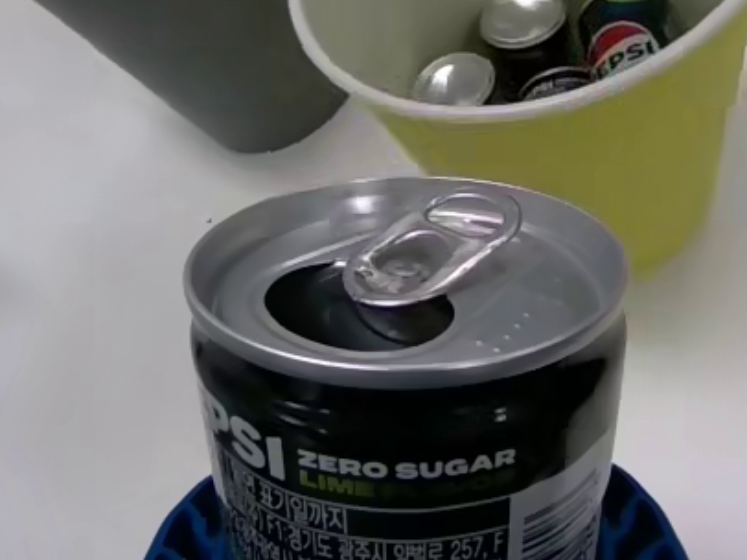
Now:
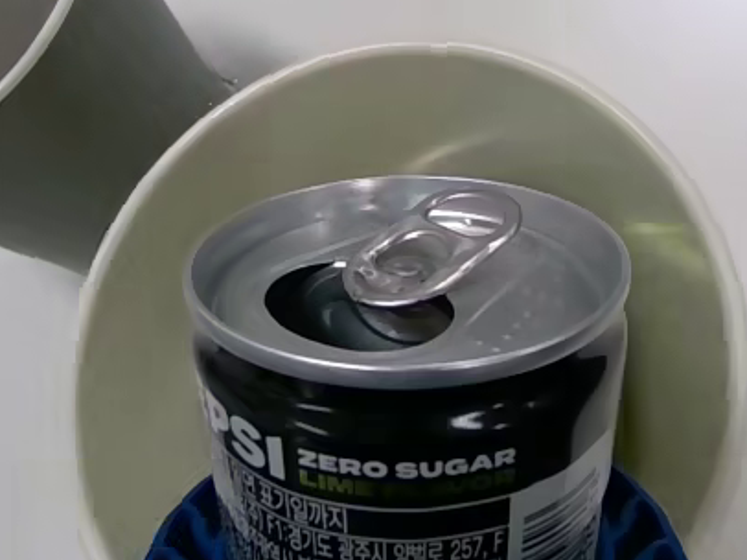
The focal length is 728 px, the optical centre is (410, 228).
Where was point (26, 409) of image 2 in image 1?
[180, 257]
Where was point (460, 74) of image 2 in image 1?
out of view
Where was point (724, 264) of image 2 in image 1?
out of view
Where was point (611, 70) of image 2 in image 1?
out of view
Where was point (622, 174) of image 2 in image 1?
out of view
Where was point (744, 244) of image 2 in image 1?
out of view
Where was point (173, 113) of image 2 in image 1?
out of view
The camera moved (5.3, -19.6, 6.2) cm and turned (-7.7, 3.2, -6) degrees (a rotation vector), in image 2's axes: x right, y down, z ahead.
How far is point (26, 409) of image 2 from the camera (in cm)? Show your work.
Same point in image 1: (180, 257)
Lens distortion: small
Without the rotation = (180, 257) rotated by (7.7, -3.2, 6) degrees = (136, 132)
Disparity in y = 132 - 409 = -277 px
Pixels from centre = 132 - 228 = -96 px
Depth = (focal length * move down - pixels from centre * move ahead) / disparity = (728 * (-19.6) - (-96) * 6.2) / (-277) = (-14268.8 - (-595.2)) / (-277) = -13673.6 / (-277) = 49.4 cm
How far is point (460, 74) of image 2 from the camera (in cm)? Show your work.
Same point in image 1: out of view, so can't triangulate
Depth ~ 25.1 cm
